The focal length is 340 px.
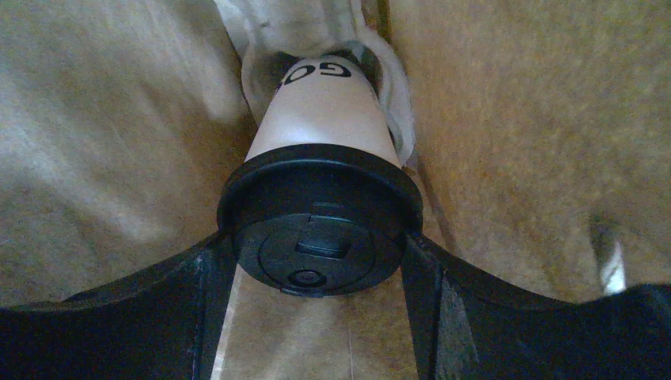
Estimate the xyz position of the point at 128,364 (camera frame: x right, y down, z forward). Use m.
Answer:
(-0.042, 0.034, 0.068)

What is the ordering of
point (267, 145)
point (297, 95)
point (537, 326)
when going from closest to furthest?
point (537, 326) < point (267, 145) < point (297, 95)

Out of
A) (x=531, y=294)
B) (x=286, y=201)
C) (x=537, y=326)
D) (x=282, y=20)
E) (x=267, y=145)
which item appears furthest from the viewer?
(x=282, y=20)

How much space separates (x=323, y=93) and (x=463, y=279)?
4.59 inches

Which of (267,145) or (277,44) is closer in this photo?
(267,145)

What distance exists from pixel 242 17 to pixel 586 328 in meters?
0.23

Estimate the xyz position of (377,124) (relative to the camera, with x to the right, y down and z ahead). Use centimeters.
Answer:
(1.9, -3.3, 16.3)

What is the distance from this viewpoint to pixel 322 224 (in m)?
0.12

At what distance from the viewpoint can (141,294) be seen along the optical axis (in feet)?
0.24

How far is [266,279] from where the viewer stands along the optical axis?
0.476 ft

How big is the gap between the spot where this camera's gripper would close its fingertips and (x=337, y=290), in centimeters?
2.6

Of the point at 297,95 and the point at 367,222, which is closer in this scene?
the point at 367,222

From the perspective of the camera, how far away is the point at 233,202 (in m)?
0.14

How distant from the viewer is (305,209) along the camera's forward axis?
118 mm

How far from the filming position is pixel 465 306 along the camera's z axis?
0.08 metres

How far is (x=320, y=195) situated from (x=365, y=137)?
3.9 cm

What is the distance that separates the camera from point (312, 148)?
0.413 ft

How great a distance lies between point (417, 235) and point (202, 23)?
185 mm

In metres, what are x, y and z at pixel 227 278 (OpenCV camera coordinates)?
(-0.042, 0.033, 0.133)

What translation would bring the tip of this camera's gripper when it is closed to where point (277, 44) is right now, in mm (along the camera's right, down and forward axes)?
(-29, -112, 68)

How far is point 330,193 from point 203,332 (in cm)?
6.1

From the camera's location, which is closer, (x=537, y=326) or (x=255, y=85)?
(x=537, y=326)

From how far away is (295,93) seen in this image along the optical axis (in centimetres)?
17.8

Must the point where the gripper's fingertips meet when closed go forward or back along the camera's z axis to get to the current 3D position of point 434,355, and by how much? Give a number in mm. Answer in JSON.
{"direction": "back", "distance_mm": 48}

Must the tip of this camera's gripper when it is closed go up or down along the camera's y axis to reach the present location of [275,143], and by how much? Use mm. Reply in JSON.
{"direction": "up", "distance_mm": 38}

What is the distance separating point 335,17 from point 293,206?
0.481 feet

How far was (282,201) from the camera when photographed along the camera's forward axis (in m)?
0.12
